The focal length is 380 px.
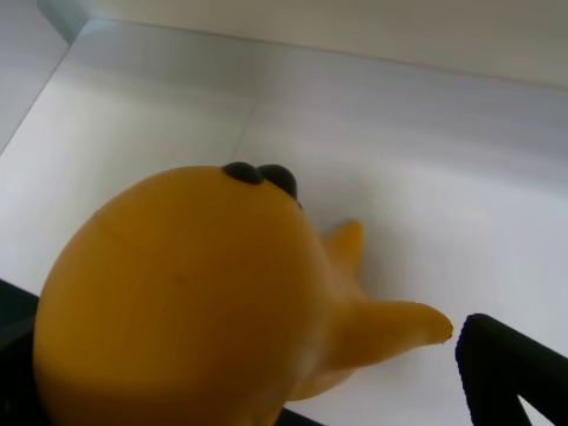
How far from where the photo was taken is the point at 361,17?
0.200 metres

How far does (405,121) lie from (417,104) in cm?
1.2

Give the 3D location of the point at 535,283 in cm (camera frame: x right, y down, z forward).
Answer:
(10.7, 3.0, 17.1)

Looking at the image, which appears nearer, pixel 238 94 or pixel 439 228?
pixel 439 228

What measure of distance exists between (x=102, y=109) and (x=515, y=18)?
0.231 meters

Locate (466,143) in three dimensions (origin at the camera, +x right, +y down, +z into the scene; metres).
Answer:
(0.091, -0.035, 0.199)

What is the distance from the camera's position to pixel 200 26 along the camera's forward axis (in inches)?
9.80

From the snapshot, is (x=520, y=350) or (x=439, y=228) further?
(x=439, y=228)

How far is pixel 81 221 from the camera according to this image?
0.213 meters

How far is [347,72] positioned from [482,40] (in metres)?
0.068

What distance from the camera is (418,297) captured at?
175mm

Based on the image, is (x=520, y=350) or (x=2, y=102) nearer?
(x=520, y=350)

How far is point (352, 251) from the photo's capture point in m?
0.180

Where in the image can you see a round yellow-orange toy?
(194,312)

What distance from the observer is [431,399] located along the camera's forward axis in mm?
160

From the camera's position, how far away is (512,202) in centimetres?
18.6

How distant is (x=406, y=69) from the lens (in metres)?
0.220

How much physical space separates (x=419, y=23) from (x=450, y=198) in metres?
0.087
